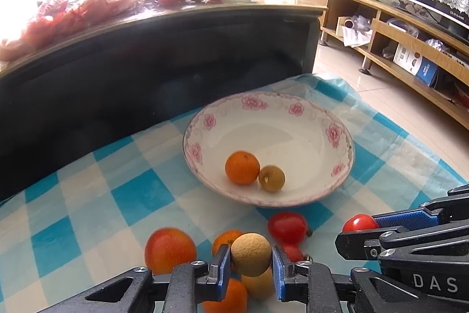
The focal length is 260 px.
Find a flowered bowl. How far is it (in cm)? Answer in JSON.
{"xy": [288, 132], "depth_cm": 32.0}
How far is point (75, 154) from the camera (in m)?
0.278
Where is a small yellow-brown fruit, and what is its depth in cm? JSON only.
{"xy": [259, 287], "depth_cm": 18.7}
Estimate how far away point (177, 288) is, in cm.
8.5
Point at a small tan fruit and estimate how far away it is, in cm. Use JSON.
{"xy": [251, 250], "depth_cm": 14.7}
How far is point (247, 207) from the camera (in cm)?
25.7
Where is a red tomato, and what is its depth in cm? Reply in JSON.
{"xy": [360, 222], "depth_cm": 16.3}
